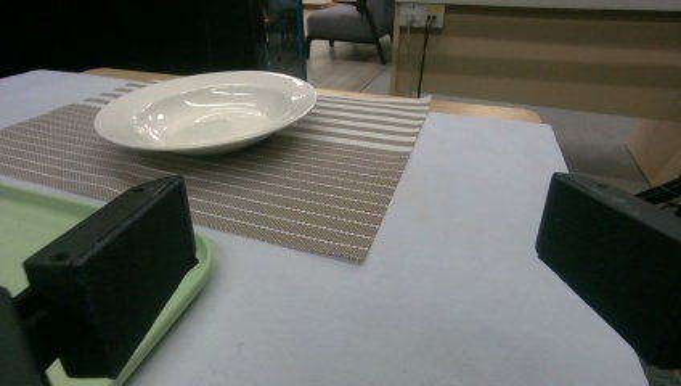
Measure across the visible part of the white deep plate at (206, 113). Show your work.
Physical size: about 19.9 cm
Edges: (95, 126), (315, 101)
Apparent size = sqrt((315 - 95)^2 + (126 - 101)^2) = 221 px
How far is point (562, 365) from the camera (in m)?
0.157
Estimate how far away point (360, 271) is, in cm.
20.9
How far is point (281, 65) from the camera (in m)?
1.932
